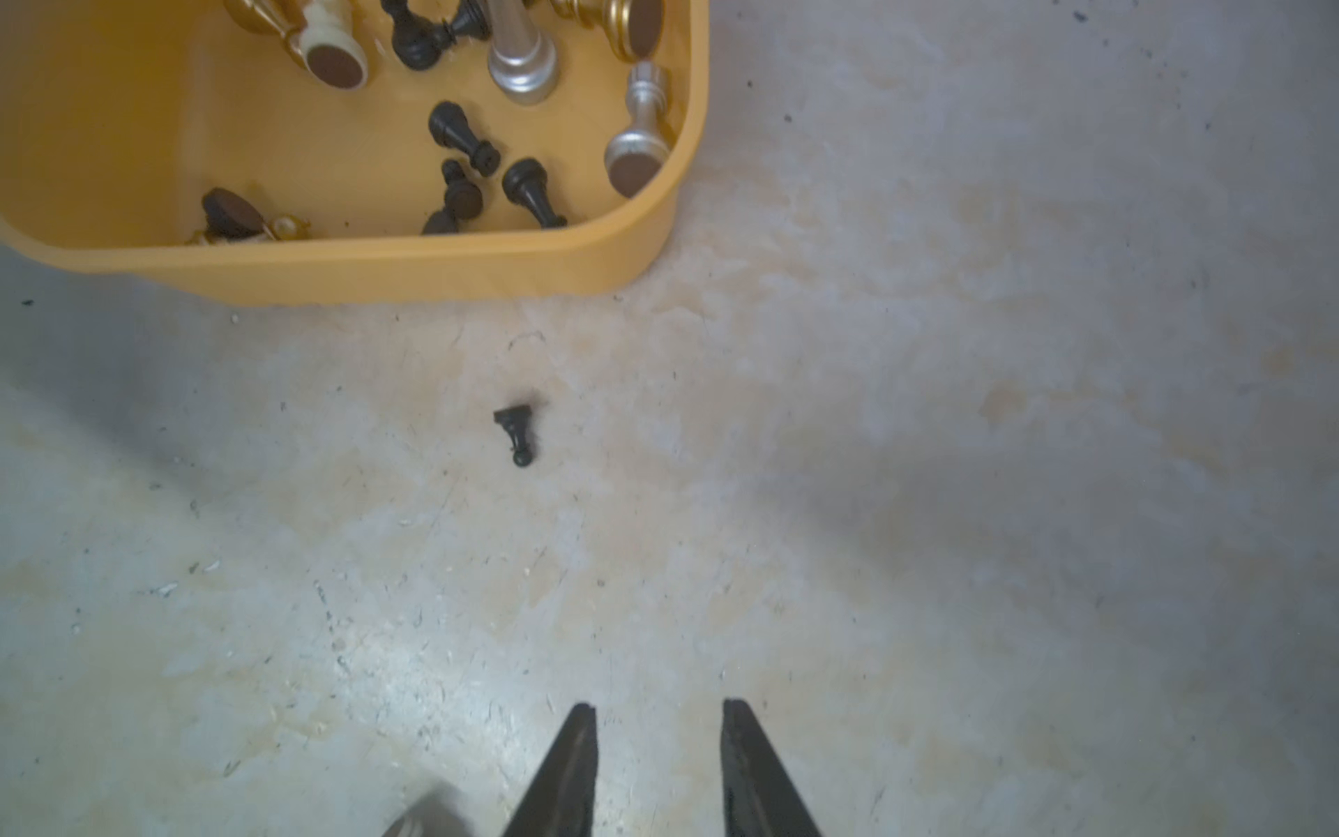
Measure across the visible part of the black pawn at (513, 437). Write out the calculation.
Actual span ≈ 2.2 cm
Opposite edges: (512, 406), (514, 463)
Span in the image = √((514 − 512)² + (463 − 406)²) = 57 px
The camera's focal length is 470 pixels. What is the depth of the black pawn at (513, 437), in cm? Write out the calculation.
Depth = focal length × actual span / span in the image = 470 × 2.2 / 57 = 18.1 cm
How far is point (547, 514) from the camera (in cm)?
20.0
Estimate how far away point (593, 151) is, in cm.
21.0
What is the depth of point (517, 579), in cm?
19.8
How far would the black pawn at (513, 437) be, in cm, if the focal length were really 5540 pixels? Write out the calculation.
Depth = focal length × actual span / span in the image = 5540 × 2.2 / 57 = 213.8 cm
